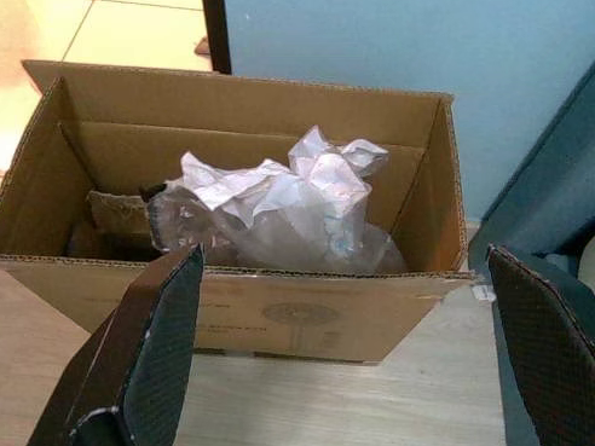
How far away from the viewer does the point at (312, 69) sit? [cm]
55.6 centimeters.
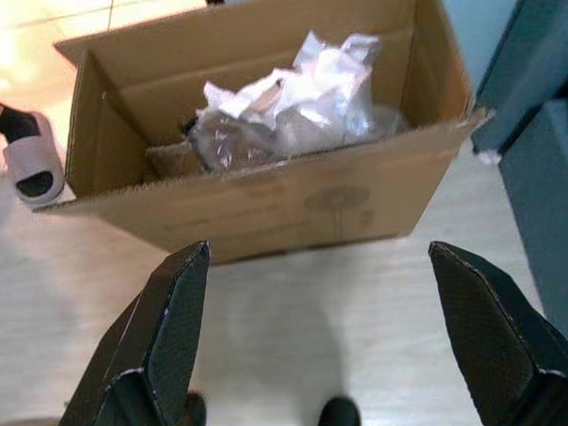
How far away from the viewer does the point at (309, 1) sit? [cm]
40.7 centimeters.
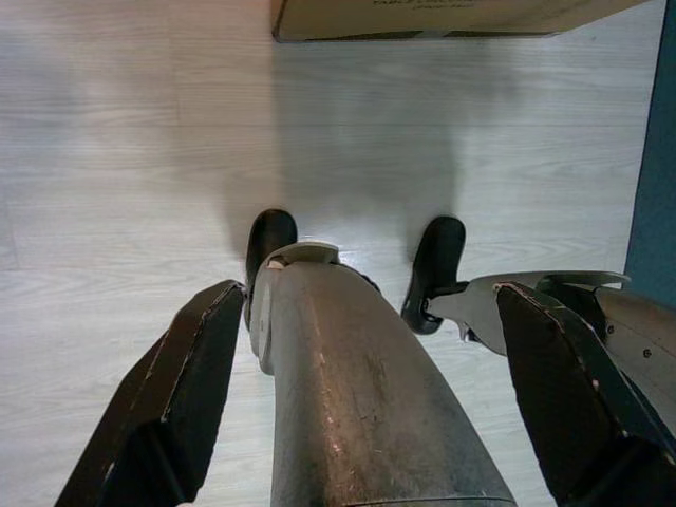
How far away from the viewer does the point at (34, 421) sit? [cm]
60.3 centimeters.
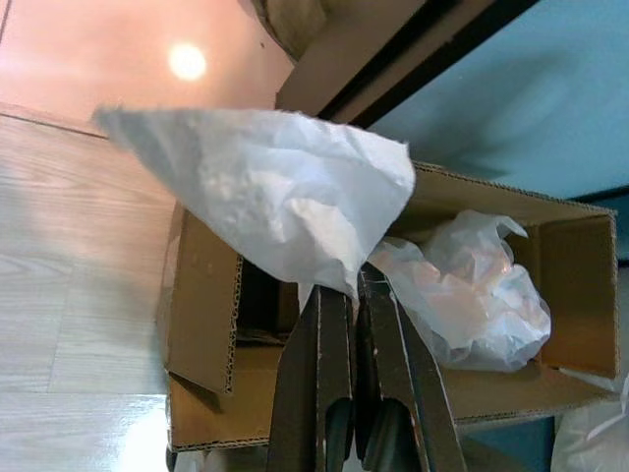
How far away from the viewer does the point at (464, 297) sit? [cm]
34.5 centimeters.
